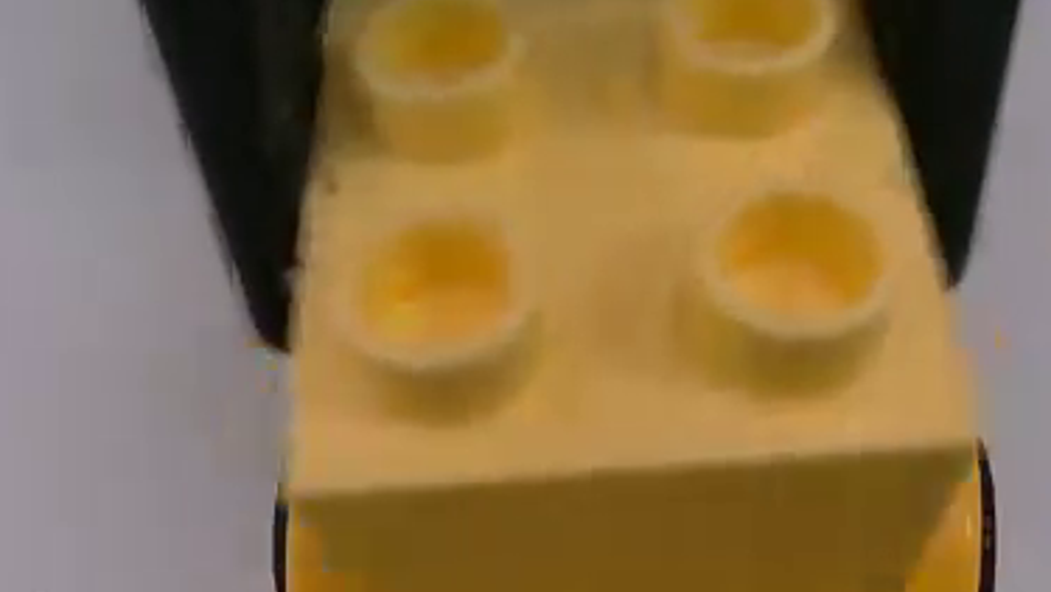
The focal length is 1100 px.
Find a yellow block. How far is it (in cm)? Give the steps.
Location: (632, 360)
Edges: (297, 320), (936, 265)
Span in pixels = sqrt((936 - 297)^2 + (320 - 265)^2) = 641 px
Real span: about 3.1 cm
Depth = focal length * real span / span in pixels = 1100 * 3.1 / 641 = 5.3 cm
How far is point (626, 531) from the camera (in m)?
0.06
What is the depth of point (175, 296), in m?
0.14
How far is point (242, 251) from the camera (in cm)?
6.2
